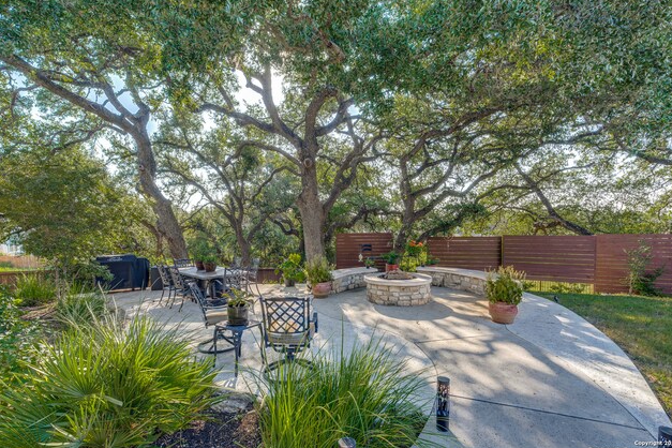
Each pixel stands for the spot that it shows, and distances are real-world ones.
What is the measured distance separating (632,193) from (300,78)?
1224 centimetres

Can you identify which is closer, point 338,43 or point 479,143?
point 338,43

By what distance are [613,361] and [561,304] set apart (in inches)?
115

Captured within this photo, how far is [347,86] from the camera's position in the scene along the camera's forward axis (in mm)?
5179

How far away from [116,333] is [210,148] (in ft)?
33.0

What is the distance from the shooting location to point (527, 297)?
6.48m

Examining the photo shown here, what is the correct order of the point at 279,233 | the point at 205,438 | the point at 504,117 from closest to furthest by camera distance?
1. the point at 205,438
2. the point at 504,117
3. the point at 279,233

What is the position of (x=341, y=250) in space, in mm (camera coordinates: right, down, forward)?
(183, 929, 10381)

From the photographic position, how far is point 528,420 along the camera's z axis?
2.41m

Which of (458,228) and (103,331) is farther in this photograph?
(458,228)

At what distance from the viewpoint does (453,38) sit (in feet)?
13.0

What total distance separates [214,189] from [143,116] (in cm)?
439

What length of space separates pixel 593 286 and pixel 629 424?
8276mm

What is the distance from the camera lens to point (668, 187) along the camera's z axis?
10.5 m

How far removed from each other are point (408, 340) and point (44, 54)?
27.6ft

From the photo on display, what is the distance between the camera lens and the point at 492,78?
18.1 ft

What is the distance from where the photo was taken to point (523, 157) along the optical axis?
8864 millimetres

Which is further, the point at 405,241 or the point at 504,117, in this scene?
the point at 405,241

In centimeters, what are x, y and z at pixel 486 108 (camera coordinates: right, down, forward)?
(361, -278, 706)

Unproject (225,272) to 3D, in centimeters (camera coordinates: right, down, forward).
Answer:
(-232, 102, 616)

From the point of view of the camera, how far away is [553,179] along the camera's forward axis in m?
10.7

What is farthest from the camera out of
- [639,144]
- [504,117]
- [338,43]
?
[504,117]

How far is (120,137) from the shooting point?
10.8 metres
